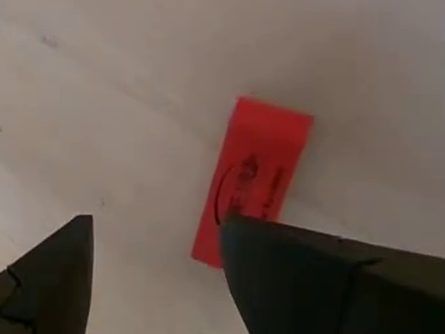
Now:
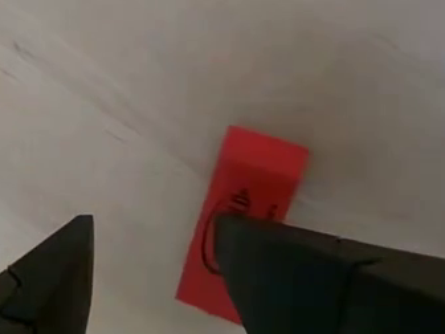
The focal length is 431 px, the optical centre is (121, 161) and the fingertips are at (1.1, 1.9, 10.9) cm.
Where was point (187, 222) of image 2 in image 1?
[198, 188]
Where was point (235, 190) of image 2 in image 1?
[244, 155]
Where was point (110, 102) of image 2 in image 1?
[129, 84]
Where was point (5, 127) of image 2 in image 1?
[36, 114]
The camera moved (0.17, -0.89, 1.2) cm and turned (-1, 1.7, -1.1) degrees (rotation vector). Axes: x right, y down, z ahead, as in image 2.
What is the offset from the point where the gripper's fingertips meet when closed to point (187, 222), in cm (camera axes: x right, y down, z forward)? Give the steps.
In image 1: (198, 188)
Lens distortion: small
Without the rotation = (198, 188) rotated by (1, -1.7, 1.1) degrees = (184, 182)
Disparity in y = 182 − 222 = -40 px
Pixels from centre = 182 − 161 = 21 px
Depth = (focal length × move down − pixels from centre × move ahead) / disparity = (431 × (-0.89) − 21 × 1.2) / (-40) = (-383.59 − 25.2) / (-40) = -408.79 / (-40) = 10.2 cm
Right of the camera = (x − centre x) × depth / focal length = (187 − 121) × 10.2 / 431 = 1.6 cm
Down from the camera = (y − centre y) × depth / focal length = (222 − 161) × 10.2 / 431 = 1.4 cm
From the fingertips = (right, down, depth) − fingertips = (1.6, 1.4, 10.2) − (1.1, 1.9, 10.9) = (0.5, -0.5, -0.7) cm
Between the fingers? yes
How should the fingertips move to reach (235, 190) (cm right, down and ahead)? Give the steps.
In image 1: (244, 155)
Lens distortion: small
Without the rotation = (244, 155) rotated by (1, -1.7, 1.1) degrees = (230, 150)
Disparity in y = 150 − 190 = -40 px
Pixels from centre = 150 − 161 = -11 px
Depth = (focal length × move down − pixels from centre × move ahead) / disparity = (431 × (-0.89) − (-11) × 1.2) / (-40) = (-383.59 − (-13.2)) / (-40) = -370.39 / (-40) = 9.3 cm
Right of the camera = (x − centre x) × depth / focal length = (235 − 121) × 9.3 / 431 = 2.5 cm
Down from the camera = (y − centre y) × depth / focal length = (190 − 161) × 9.3 / 431 = 0.6 cm
From the fingertips = (right, down, depth) − fingertips = (2.5, 0.6, 9.3) − (1.1, 1.9, 10.9) = (1.4, -1.3, -1.6) cm
Between the fingers? maybe
